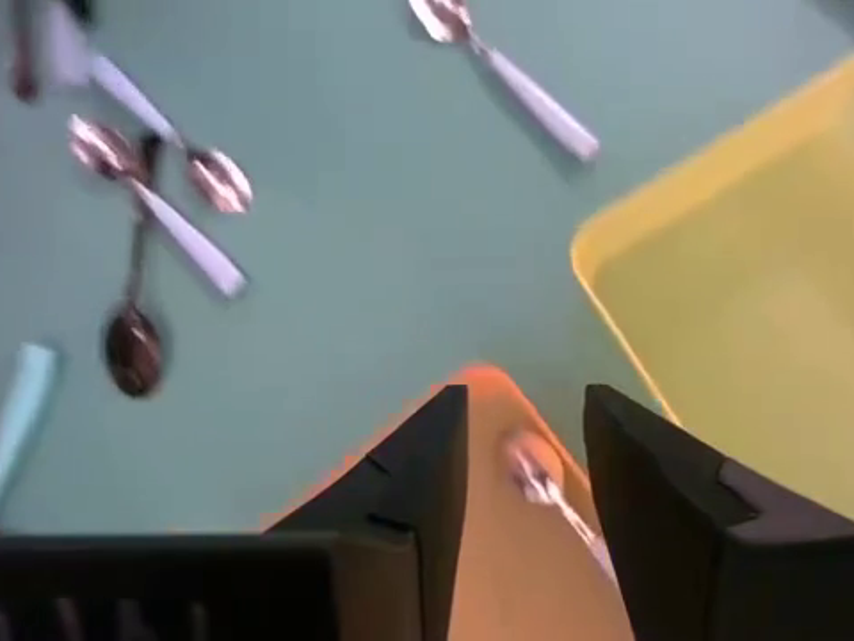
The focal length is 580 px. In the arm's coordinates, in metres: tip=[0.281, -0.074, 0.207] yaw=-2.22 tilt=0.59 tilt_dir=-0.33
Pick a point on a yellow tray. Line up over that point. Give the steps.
Yellow tray: at (817, 276)
Going straight down, the gripper lands at: (584, 431)
Error right in the image ~ 0.122 m
Error up in the image ~ 0.079 m
Image right, in the arm's axes = (cos(yaw), sin(yaw)) = (cos(-2.22), sin(-2.22)) = (-0.605, -0.797)
Image up, in the arm's axes = (-sin(yaw), cos(yaw)) = (0.797, -0.605)
Move = error right * image right + error up * image up = 0.122 * (-0.605, -0.797) + 0.079 * (0.797, -0.605) = (-0.011, -0.145) m
New position = tip + move = (0.281, -0.074) + (-0.011, -0.145) = (0.270, -0.219) m
Distance to move = sqrt((-0.011)**2 + (-0.145)**2) = 0.145 m
Lined up before moving (within 0.02 m)? 0.145 >= 0.02, so no
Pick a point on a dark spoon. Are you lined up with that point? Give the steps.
Dark spoon: at (134, 353)
Going straight down, the gripper lands at: (584, 431)
Error right in the image ~ -0.267 m
Error up in the image ~ 0.044 m
Image right, in the arm's axes = (cos(yaw), sin(yaw)) = (cos(-2.22), sin(-2.22)) = (-0.605, -0.797)
Image up, in the arm's axes = (-sin(yaw), cos(yaw)) = (0.797, -0.605)
Move = error right * image right + error up * image up = -0.267 * (-0.605, -0.797) + 0.044 * (0.797, -0.605) = (0.197, 0.186) m
New position = tip + move = (0.281, -0.074) + (0.197, 0.186) = (0.478, 0.112) m
Distance to move = sqrt(0.197**2 + 0.186**2) = 0.271 m
Lined up (within 0.02 m)? 0.271 >= 0.02, so no
